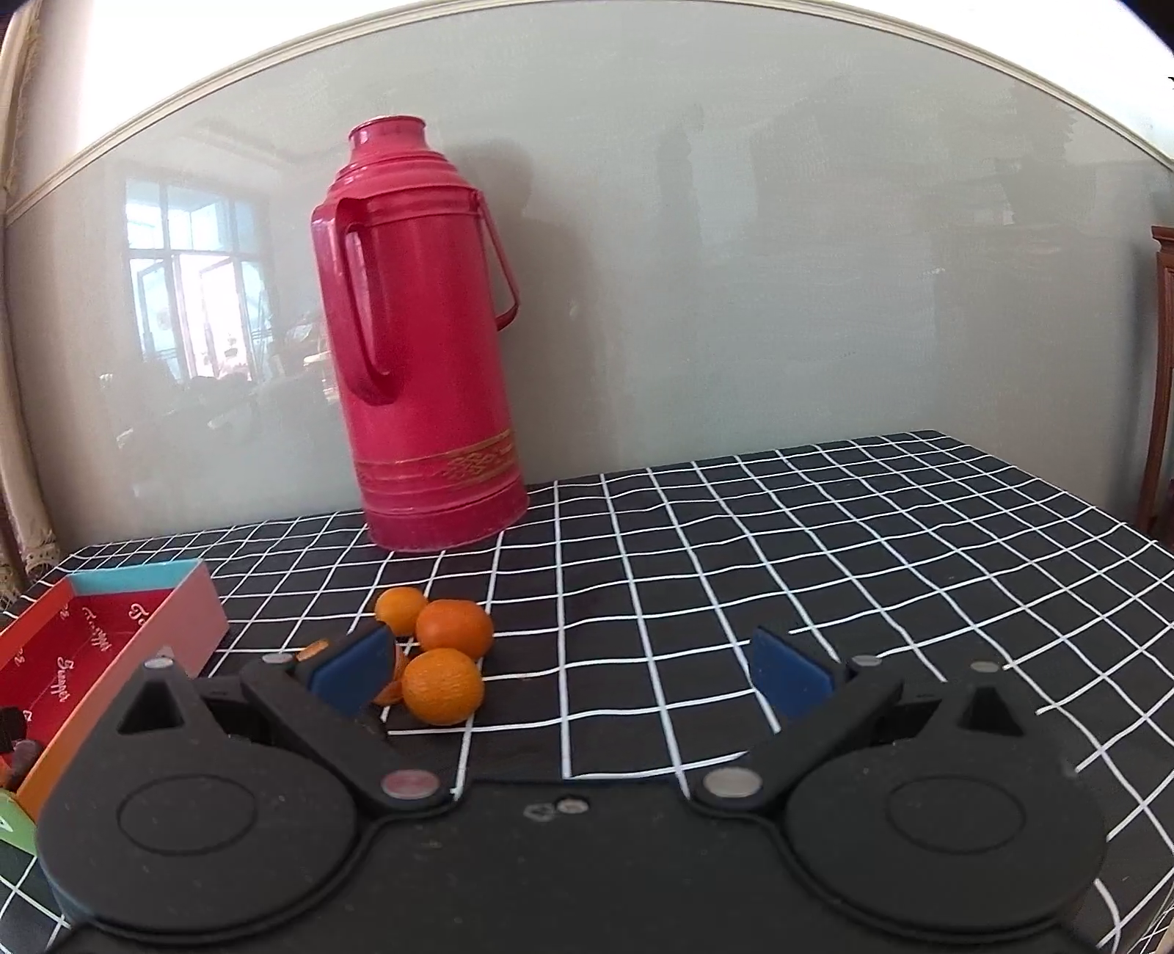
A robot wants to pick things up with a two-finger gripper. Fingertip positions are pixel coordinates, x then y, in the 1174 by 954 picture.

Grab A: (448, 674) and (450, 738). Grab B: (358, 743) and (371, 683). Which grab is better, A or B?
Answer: A

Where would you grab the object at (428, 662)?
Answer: [[374, 704], [528, 689]]

